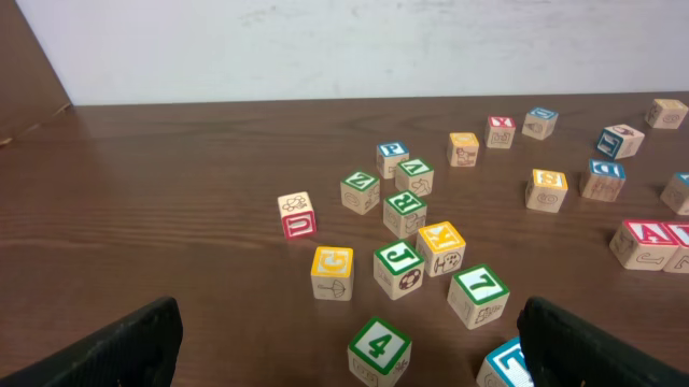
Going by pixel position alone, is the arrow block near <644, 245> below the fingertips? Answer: No.
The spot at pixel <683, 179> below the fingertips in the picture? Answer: No.
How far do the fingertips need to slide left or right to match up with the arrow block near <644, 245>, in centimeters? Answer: About 23.5 centimeters right, I think.
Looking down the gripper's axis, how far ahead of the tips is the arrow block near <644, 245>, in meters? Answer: The arrow block near <644, 245>: 0.157 meters.
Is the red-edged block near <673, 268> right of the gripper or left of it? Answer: Right, that's it.
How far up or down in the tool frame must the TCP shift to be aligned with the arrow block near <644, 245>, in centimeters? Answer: It's 8.5 centimeters down in the gripper's frame.
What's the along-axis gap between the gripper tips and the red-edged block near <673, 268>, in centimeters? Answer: Around 15.8 centimeters to go.
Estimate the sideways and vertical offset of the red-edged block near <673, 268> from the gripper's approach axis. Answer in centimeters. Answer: Move 26.8 centimeters right and 10.7 centimeters down.
